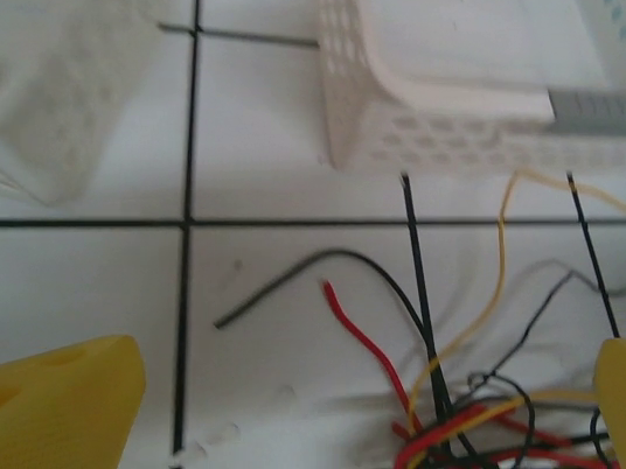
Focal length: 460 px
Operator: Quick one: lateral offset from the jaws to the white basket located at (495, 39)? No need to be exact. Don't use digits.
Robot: right by eight centimetres
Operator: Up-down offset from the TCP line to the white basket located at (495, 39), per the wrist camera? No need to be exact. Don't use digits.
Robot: up by three centimetres
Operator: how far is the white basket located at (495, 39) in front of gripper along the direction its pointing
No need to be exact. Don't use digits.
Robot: twenty-three centimetres
